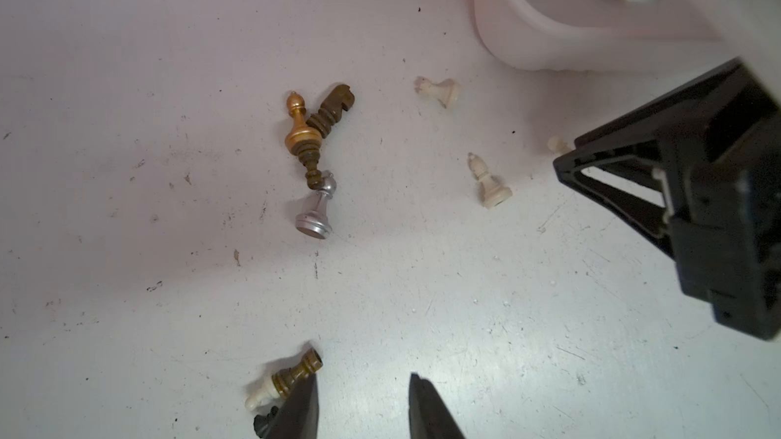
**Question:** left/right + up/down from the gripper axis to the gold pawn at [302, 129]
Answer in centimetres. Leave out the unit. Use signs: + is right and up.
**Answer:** [-3.7, 3.5]

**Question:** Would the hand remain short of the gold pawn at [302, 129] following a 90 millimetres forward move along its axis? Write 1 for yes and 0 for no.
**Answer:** 1

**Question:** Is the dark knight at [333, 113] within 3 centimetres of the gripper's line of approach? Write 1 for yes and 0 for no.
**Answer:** 0

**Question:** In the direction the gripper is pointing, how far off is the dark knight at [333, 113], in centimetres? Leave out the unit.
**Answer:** 16.8

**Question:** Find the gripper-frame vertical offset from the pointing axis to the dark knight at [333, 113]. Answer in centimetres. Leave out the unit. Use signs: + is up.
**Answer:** 4.2

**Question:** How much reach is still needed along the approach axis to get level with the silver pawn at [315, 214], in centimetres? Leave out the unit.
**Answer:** 13.0

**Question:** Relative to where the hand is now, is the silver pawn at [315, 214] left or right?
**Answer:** left

